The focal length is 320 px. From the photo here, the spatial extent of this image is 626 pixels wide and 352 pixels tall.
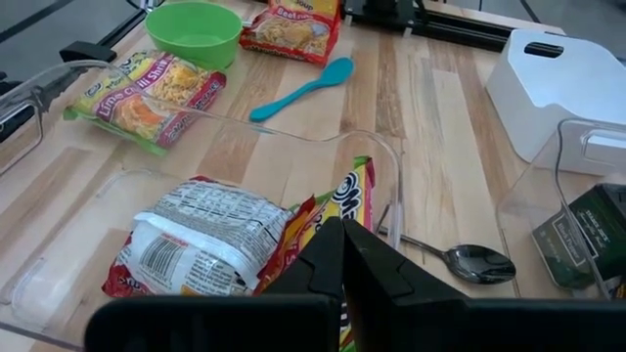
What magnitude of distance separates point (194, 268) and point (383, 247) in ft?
0.465

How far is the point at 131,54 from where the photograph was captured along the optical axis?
421 mm

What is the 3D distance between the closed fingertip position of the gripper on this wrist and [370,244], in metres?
0.028

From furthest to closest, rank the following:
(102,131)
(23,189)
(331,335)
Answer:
1. (102,131)
2. (23,189)
3. (331,335)

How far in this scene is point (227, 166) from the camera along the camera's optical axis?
324mm

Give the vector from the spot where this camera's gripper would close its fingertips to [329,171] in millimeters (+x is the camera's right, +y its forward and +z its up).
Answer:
(7, 230, 24)

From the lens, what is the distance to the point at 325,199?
217 mm

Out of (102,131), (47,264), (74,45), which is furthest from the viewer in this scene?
(74,45)

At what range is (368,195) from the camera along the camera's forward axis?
7.64 inches

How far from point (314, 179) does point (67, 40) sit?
7.421 ft

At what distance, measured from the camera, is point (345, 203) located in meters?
0.196

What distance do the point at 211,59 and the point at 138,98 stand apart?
0.114 meters

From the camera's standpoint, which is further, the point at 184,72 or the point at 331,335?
the point at 184,72

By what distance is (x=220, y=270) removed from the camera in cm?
18.2

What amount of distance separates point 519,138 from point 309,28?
315 millimetres

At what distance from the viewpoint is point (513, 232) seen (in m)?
0.321

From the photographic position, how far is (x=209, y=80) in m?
0.362

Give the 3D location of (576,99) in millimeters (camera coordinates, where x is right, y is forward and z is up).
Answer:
(392, 468, 115)

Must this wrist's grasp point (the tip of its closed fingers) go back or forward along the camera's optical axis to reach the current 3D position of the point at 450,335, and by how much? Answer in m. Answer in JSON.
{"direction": "back", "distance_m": 0.071}

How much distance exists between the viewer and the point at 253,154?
0.340 metres

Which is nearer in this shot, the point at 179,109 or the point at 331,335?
the point at 331,335

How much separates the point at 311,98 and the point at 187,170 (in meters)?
0.186

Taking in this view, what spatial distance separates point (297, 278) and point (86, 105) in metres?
0.336

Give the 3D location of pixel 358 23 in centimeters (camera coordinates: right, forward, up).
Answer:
(8.2, 56.8, 27.4)

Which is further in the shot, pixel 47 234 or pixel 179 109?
pixel 179 109

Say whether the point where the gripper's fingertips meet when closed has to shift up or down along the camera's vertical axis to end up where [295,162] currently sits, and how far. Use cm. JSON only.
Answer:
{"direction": "up", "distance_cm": 3.3}

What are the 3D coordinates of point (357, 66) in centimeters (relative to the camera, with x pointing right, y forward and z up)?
(6.8, 47.9, 16.6)
